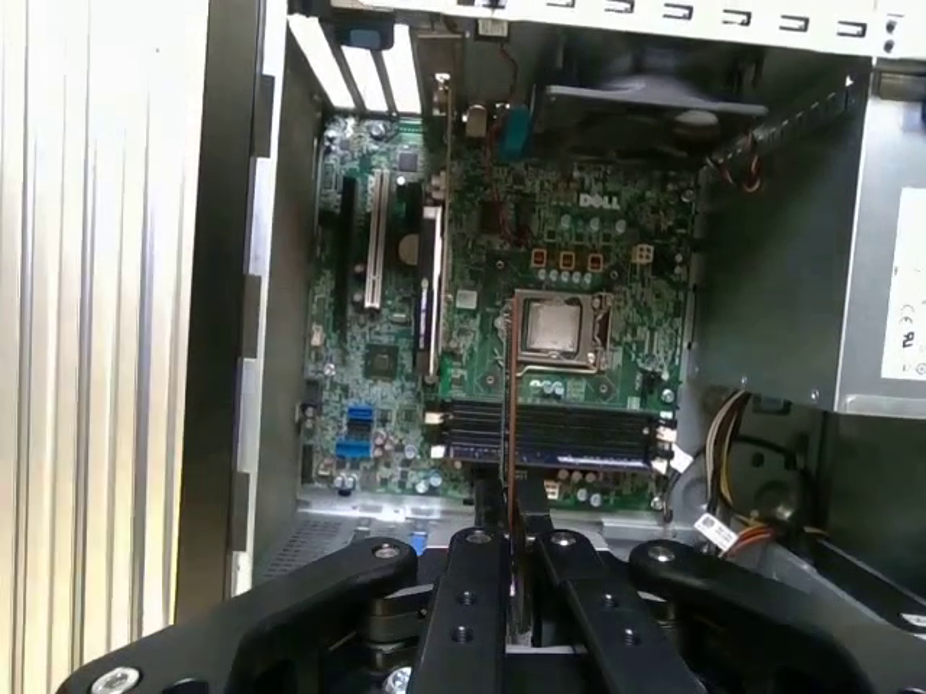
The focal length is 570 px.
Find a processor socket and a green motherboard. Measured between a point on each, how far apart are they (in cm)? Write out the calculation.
Processor socket: pixel (565, 326), depth ≈ 37.1 cm
Green motherboard: pixel (586, 239), depth ≈ 37.3 cm
Difference across the image ≈ 5.9 cm
Depth difference = 37.3 - 37.1 = 0.2 cm
Distance = √(difference across the image² + depth difference²) = √(5.9² + 0.2²) = 5.9 cm
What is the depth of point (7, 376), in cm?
38.9
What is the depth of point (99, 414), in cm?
38.8
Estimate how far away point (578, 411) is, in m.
0.373
